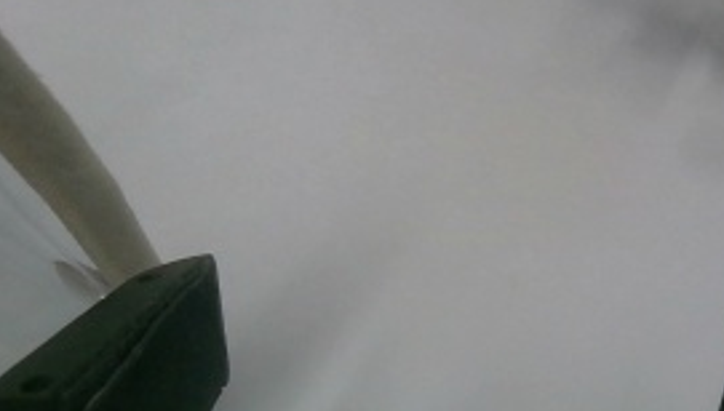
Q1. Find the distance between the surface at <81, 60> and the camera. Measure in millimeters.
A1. 250

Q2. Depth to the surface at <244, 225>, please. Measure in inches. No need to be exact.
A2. 9

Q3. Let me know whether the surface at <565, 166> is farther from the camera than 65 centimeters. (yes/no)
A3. no

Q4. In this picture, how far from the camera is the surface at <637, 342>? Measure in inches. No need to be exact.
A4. 9

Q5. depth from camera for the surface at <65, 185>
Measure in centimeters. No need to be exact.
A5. 10

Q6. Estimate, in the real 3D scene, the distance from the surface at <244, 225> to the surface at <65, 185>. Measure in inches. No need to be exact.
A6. 5

